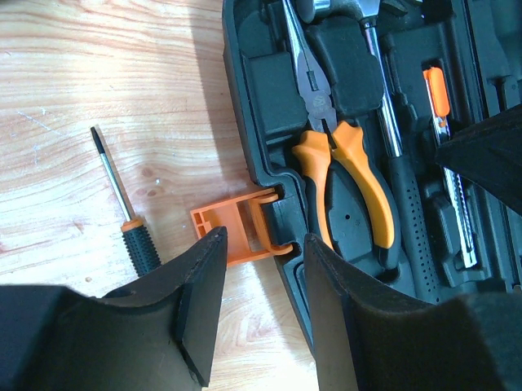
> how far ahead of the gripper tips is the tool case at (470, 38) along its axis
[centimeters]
11.9 centimeters
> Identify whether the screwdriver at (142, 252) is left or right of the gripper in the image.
left
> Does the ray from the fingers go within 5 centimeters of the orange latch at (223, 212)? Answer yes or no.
yes
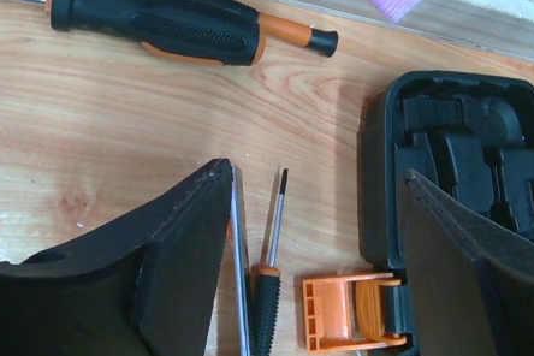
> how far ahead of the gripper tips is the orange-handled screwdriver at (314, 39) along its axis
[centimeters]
12.2 centimeters
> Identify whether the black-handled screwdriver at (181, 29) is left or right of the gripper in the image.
left
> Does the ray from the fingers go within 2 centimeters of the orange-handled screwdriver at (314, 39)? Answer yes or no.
no
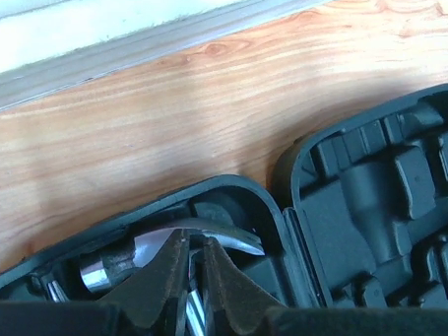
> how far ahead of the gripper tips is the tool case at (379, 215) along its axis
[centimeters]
5.1 centimeters
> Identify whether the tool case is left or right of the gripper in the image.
right
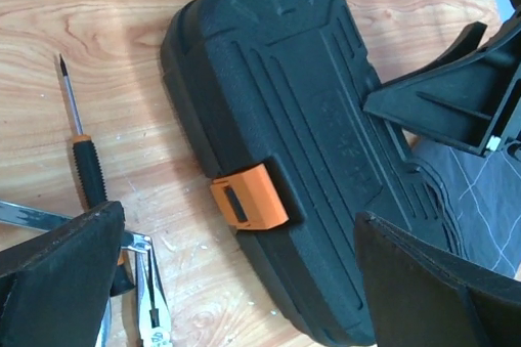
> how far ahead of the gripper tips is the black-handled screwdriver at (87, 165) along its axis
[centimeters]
6.3 centimeters
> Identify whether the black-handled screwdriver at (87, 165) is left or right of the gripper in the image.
left
